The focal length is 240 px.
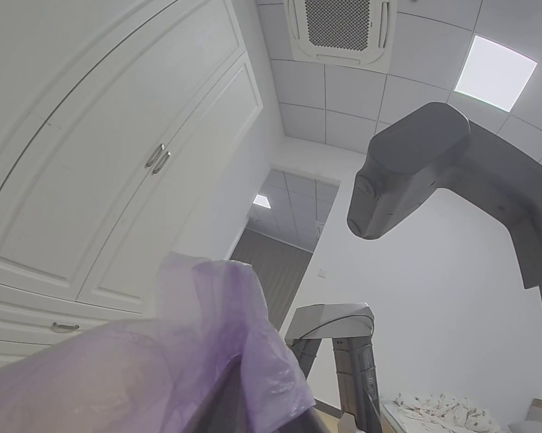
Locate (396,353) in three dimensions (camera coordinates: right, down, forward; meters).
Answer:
(1.235, 1.300, 1.969)

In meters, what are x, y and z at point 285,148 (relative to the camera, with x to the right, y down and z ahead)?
(0.202, -0.960, 3.333)

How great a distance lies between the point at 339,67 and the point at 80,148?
231.4 cm

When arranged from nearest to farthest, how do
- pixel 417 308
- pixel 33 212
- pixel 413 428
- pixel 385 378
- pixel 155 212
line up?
1. pixel 33 212
2. pixel 155 212
3. pixel 413 428
4. pixel 385 378
5. pixel 417 308

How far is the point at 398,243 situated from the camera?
2445 millimetres

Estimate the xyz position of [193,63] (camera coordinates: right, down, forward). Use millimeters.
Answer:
(-296, -607, 831)

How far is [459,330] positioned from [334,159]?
244.2 centimetres

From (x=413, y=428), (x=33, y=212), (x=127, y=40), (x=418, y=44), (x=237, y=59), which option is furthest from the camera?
(x=418, y=44)

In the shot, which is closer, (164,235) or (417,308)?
(164,235)

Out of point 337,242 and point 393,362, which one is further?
point 337,242

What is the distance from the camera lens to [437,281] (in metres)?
2.173

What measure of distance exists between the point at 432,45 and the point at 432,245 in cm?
193.9

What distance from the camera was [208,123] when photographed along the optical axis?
3.441ft

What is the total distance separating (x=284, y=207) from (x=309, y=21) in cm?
408.8

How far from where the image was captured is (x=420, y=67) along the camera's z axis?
5.592 feet

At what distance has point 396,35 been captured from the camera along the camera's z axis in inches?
61.90

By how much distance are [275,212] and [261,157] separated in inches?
113.66

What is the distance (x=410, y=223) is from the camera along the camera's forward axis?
8.147 ft

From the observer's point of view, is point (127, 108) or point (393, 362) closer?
point (127, 108)

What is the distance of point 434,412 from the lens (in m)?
1.418

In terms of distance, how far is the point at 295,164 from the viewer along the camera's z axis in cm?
316.0

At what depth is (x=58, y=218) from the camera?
0.544 meters

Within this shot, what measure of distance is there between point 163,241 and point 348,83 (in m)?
2.269
